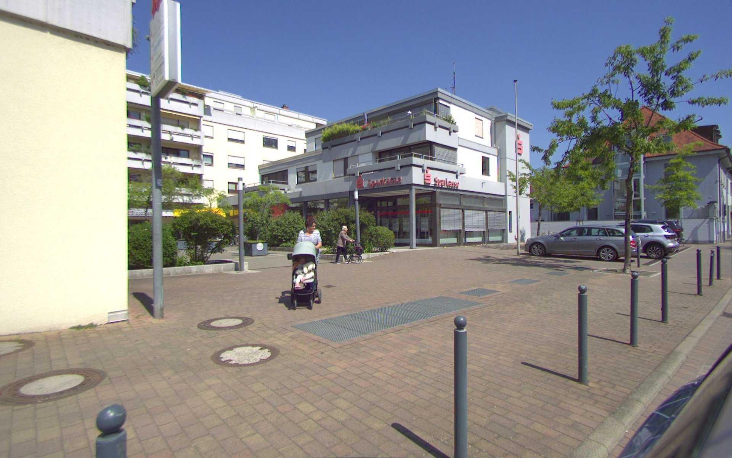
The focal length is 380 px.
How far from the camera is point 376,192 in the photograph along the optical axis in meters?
23.8

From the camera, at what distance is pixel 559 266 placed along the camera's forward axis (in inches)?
522

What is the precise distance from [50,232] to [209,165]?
3567cm

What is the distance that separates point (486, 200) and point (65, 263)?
2480 cm

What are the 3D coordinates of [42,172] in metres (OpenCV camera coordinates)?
(-4.17, -0.65, 4.95)

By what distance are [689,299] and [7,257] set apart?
38.3ft

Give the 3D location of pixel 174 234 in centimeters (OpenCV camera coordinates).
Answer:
(-612, 32, 1242)

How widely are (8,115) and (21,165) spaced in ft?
1.99

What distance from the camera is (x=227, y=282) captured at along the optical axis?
9685 millimetres

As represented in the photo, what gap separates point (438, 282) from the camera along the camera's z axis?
9606mm

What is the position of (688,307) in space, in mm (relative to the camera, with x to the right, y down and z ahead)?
(6054, 1480, 7003)

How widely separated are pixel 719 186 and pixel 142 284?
40277mm

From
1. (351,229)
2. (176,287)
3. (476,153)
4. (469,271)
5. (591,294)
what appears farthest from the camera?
(476,153)

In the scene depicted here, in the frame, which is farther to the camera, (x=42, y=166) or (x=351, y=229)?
(x=351, y=229)

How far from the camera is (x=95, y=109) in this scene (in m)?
5.36

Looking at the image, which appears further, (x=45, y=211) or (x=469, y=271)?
(x=469, y=271)

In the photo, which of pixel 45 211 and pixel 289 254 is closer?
pixel 45 211

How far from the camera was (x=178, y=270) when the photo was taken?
1169cm

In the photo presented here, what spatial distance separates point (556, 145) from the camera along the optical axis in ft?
41.4

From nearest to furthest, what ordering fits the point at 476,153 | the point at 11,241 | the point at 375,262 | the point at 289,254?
the point at 11,241, the point at 289,254, the point at 375,262, the point at 476,153

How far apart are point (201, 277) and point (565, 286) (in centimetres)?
969

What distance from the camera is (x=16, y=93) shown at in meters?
4.78

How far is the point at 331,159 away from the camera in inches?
1125
